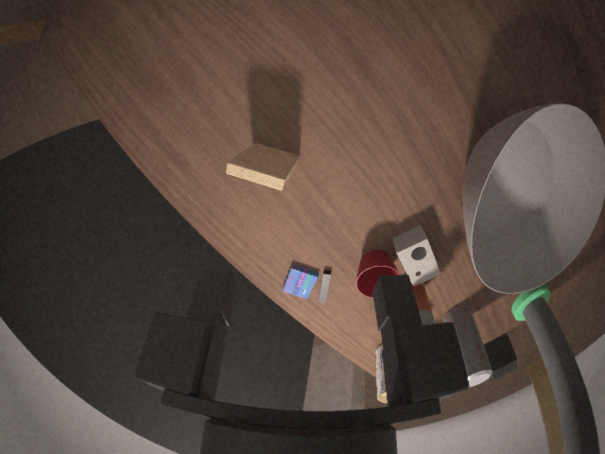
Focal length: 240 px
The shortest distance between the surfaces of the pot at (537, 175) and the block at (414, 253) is 4.6 centimetres.
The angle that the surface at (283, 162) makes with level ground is 90 deg.
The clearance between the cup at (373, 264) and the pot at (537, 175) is 8.9 centimetres.
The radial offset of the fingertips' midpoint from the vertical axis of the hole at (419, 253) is 14.4 centimetres.
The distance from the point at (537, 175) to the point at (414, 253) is 20.5 centimetres.
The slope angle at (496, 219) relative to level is 0 deg.
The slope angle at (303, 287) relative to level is 0 deg.
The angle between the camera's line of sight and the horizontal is 57 deg.
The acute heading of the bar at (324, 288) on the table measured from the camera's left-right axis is 86 deg.
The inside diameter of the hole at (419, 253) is 2.0 centimetres.
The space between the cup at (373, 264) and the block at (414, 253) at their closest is 0.8 centimetres.
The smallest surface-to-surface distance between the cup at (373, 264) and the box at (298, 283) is 5.7 centimetres.
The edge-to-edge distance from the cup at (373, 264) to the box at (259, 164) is 13.6 centimetres.
